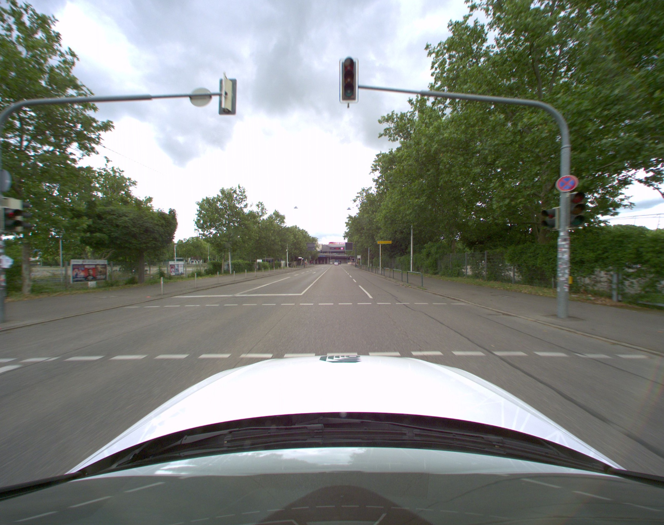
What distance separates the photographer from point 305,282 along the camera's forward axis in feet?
62.1

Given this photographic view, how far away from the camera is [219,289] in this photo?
15504mm

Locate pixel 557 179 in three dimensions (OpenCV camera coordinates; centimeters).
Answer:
(592, -215, 667)

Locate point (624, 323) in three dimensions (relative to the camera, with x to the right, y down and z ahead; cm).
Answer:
(686, 146, 591)

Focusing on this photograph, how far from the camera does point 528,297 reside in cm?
982

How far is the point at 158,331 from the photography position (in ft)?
18.6

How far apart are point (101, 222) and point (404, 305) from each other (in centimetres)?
1629

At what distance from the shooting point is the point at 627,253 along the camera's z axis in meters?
8.49

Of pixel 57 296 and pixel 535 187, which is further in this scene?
pixel 57 296

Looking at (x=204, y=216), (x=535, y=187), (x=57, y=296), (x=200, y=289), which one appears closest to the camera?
(x=535, y=187)

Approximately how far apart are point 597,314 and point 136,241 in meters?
20.4

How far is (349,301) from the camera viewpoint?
9.57m

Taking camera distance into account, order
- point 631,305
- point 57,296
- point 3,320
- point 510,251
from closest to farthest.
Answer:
point 3,320 → point 631,305 → point 57,296 → point 510,251

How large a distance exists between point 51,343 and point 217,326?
9.64ft

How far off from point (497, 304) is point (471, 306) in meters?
1.02

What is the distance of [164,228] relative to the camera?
15.4 m

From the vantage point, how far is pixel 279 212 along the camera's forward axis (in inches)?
2122

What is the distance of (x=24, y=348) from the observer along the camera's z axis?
4.61 m

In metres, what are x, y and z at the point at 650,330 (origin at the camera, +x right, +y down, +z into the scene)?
(6.72, 1.47, 5.33)

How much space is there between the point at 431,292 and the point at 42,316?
1447 centimetres

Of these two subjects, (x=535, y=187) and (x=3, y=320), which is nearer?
(x=3, y=320)

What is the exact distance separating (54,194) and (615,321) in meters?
19.1

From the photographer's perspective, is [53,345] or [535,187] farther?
[535,187]
